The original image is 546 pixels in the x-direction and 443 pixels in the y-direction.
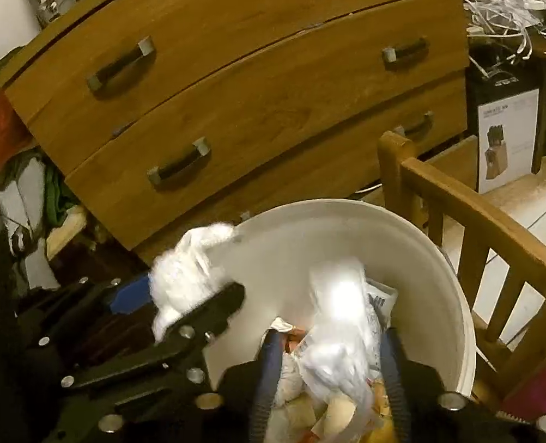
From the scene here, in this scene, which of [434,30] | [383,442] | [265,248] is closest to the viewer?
[383,442]

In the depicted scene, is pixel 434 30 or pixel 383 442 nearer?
pixel 383 442

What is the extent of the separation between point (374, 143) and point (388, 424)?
52.8cm

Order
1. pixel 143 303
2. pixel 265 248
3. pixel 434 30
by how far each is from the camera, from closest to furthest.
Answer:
pixel 143 303 → pixel 265 248 → pixel 434 30

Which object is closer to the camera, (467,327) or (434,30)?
(467,327)

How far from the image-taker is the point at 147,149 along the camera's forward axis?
18.85 inches

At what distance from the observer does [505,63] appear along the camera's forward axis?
61.6 cm

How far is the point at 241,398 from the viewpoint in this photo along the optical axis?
8.4 centimetres

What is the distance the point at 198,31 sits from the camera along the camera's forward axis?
41.0 cm

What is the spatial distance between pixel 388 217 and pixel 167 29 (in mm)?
386

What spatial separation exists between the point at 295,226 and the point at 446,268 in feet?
0.479

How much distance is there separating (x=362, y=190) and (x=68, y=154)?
22.27 inches

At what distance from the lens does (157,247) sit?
59.1 cm

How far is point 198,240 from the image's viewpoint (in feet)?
0.630

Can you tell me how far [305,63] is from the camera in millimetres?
486

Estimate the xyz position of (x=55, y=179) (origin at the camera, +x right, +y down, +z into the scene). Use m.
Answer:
(-0.386, -0.082, 0.497)

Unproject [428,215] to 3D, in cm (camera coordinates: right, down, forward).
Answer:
(16.8, -0.9, 33.8)

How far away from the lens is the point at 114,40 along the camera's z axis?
0.374 metres

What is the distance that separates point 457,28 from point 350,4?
24.6 cm

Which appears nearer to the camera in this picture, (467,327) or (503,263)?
(467,327)

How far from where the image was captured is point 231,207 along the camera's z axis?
60.4 centimetres

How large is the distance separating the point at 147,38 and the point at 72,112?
147 millimetres

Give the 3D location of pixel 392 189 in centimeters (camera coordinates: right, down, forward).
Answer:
(12.2, -3.5, 33.1)
